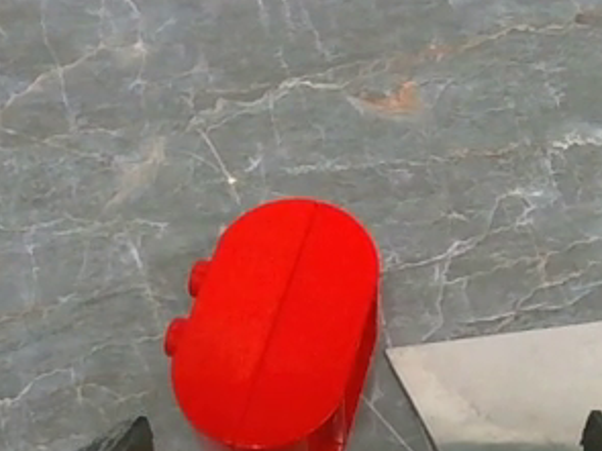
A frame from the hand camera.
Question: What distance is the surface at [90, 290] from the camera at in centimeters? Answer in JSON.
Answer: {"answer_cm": 24.0}

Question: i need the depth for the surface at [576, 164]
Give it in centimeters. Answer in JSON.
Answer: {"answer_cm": 25.4}

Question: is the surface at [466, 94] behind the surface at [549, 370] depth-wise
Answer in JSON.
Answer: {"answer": true}

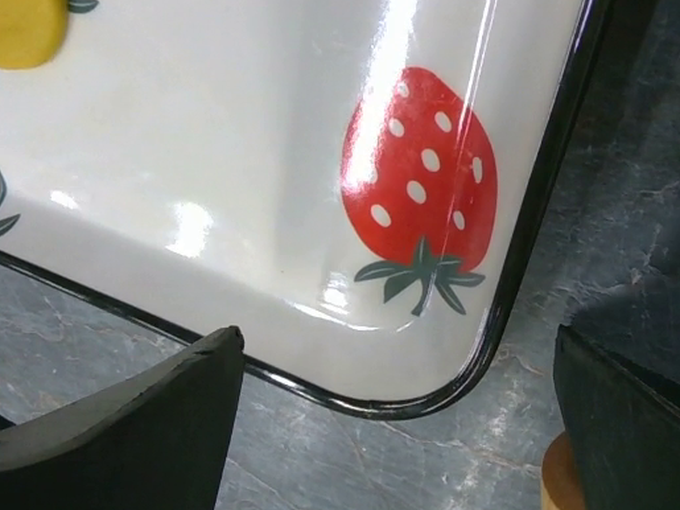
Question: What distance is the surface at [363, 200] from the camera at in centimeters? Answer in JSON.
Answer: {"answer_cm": 15.1}

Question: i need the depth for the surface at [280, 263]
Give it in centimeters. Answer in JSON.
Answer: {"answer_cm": 17.5}

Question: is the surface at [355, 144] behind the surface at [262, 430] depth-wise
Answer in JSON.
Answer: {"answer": false}

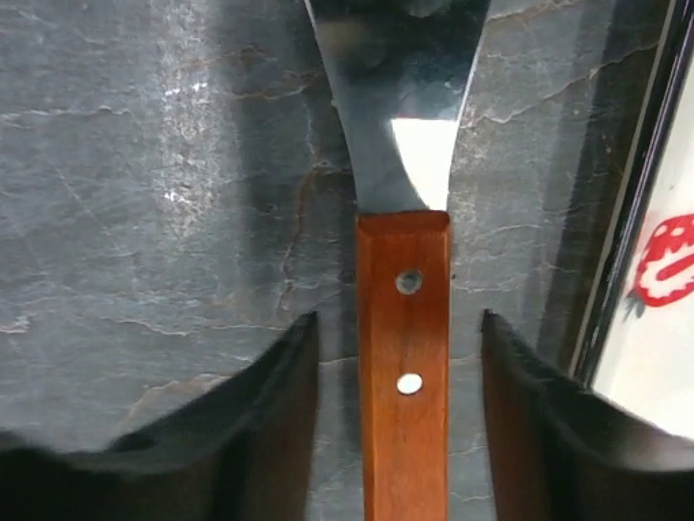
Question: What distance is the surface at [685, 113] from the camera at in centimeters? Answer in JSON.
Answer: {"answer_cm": 13.9}

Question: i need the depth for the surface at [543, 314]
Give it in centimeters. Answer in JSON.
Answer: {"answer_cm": 17.4}

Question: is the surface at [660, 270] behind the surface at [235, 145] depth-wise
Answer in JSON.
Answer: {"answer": true}

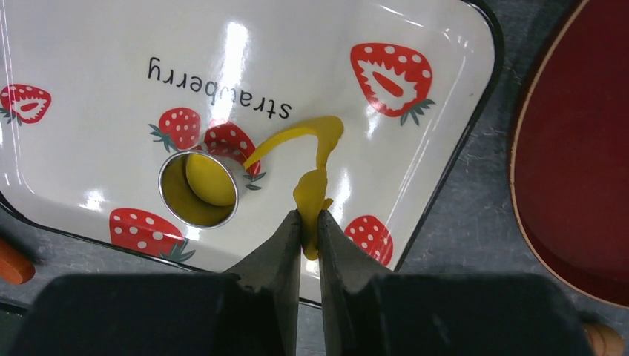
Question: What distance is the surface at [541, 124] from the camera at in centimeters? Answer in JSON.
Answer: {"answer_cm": 22.5}

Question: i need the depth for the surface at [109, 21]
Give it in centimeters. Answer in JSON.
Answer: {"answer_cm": 21.9}

